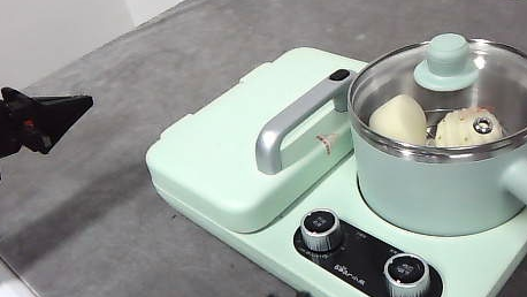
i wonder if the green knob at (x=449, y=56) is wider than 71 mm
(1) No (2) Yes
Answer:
1
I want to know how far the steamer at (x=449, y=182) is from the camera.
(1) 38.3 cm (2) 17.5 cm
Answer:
1
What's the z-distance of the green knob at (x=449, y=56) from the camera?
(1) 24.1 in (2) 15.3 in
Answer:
2
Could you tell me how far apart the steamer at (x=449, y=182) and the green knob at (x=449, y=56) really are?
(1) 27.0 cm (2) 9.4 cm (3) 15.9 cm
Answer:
2
